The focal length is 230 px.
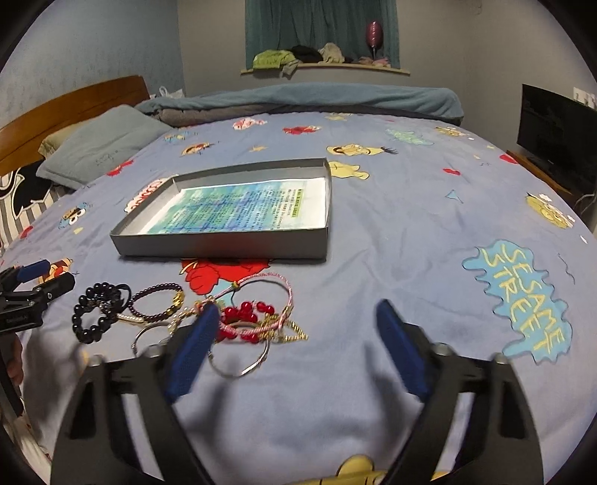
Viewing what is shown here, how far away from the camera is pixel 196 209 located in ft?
1.092

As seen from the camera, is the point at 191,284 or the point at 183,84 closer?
the point at 191,284

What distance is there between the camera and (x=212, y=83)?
71.62 inches

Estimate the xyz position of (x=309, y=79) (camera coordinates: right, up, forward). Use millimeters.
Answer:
(135, 1565, 1764)

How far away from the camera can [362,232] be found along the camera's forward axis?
24.6 cm

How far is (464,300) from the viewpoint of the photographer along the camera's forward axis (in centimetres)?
15.7

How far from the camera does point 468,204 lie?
27.1cm

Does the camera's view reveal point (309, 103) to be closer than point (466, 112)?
Yes

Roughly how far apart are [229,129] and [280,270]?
78.8 centimetres

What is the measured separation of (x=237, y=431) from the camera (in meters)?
0.100

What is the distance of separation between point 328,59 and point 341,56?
166mm

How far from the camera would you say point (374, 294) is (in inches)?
7.05

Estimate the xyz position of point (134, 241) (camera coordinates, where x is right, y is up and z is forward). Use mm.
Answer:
(-202, 3, 237)

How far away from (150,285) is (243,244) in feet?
0.391

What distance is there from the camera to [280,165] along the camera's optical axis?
356 mm

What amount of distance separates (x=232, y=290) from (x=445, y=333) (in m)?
0.184

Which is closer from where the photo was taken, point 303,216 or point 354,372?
point 354,372
